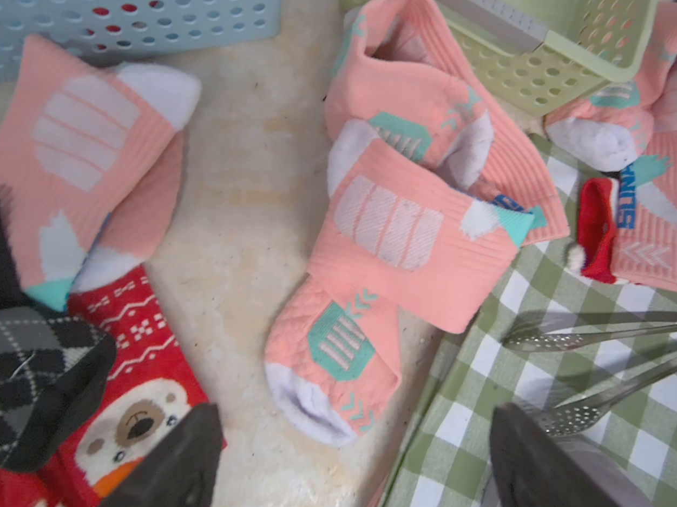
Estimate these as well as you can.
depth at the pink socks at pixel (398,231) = 209 mm
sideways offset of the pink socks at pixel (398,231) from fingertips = Right by 31 mm
